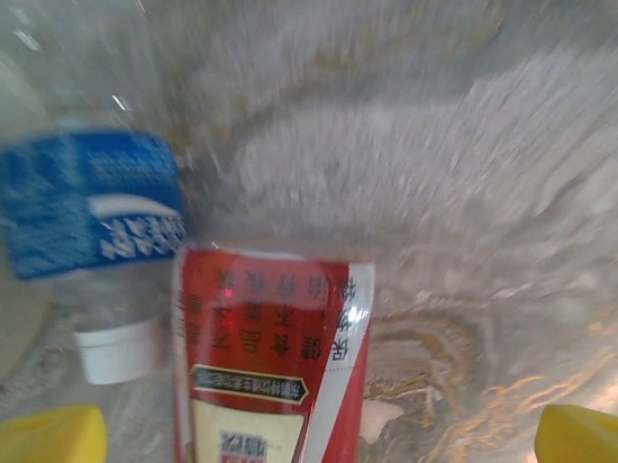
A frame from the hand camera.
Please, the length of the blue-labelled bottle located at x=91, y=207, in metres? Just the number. 0.088
